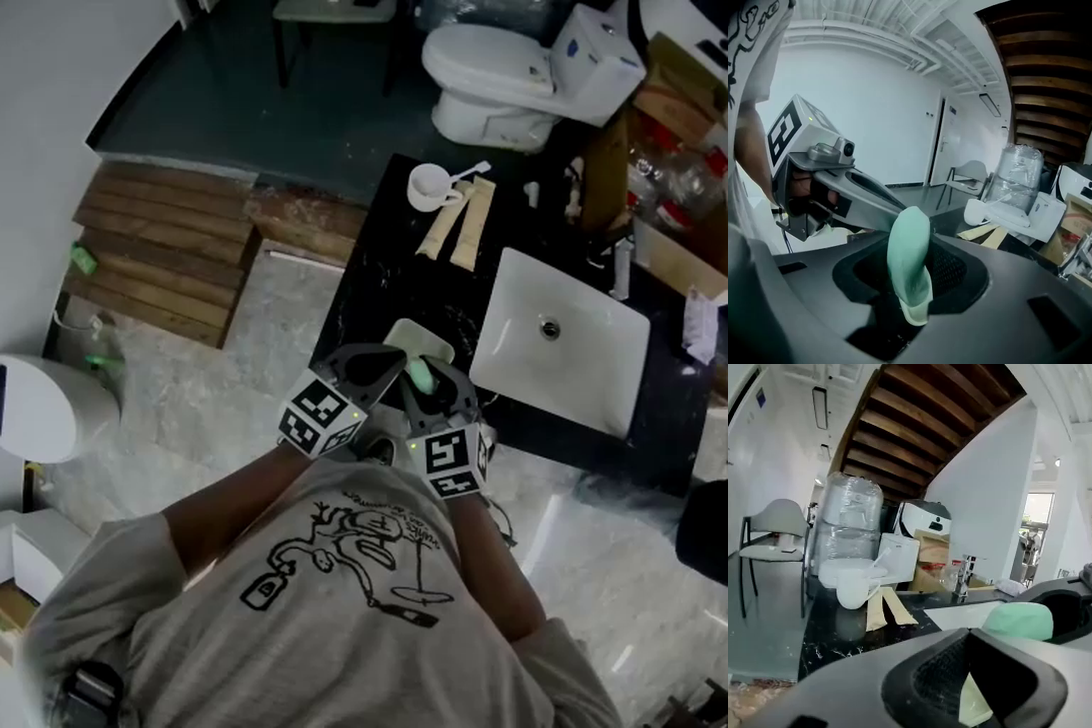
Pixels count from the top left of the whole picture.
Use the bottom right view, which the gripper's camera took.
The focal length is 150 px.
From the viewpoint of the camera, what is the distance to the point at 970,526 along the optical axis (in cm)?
149.1

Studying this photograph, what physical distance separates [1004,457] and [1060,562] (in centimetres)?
138.7

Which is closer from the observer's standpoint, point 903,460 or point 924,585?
point 924,585

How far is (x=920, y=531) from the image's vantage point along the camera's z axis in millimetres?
1430

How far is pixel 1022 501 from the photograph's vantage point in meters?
1.043

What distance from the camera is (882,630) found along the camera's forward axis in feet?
0.996

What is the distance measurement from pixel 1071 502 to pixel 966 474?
1337 millimetres

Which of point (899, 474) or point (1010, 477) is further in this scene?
point (899, 474)

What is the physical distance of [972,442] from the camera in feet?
5.321

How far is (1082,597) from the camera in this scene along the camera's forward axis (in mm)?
70

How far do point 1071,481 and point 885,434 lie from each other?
2.354 metres

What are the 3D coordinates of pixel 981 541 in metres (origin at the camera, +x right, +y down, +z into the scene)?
(0.672, -0.045, 1.359)

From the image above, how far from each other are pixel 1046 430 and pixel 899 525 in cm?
207.0

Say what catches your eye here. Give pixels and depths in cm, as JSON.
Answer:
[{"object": "soap", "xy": [1021, 621], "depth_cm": 7.4}]

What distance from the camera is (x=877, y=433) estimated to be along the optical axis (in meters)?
1.718

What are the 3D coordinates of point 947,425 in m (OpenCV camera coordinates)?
(0.342, -1.462, 1.560)

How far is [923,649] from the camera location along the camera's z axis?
73mm

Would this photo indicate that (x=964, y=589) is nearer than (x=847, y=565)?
Yes
